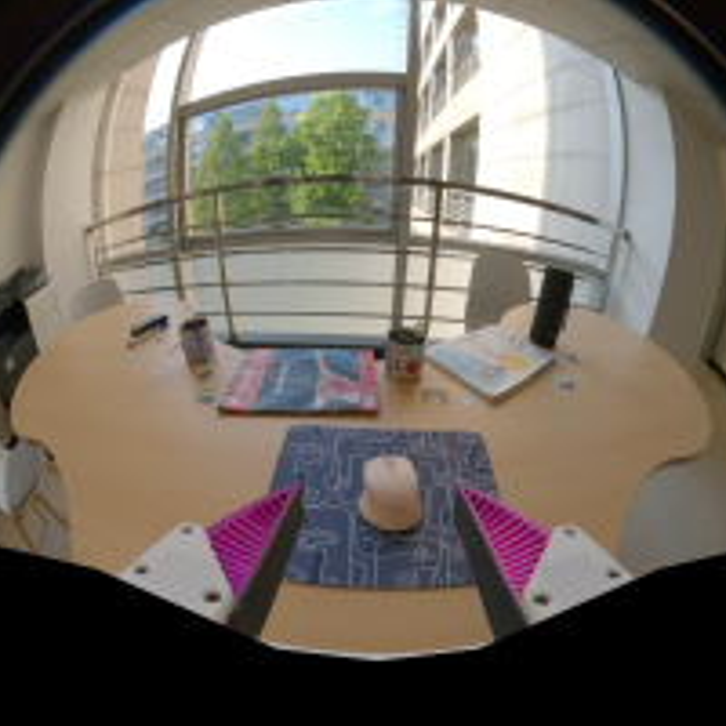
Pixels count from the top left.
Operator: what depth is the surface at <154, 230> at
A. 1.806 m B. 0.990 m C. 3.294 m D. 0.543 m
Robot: A. 1.806 m
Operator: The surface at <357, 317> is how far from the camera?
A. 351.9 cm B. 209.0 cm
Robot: B. 209.0 cm
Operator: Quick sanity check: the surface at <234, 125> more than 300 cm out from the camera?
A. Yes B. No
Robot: B. No
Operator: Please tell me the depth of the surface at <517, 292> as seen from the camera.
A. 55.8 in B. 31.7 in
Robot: A. 55.8 in
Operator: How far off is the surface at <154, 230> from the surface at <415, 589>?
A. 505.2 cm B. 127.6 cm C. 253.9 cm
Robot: C. 253.9 cm
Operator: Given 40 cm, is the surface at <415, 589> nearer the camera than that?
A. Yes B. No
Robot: A. Yes
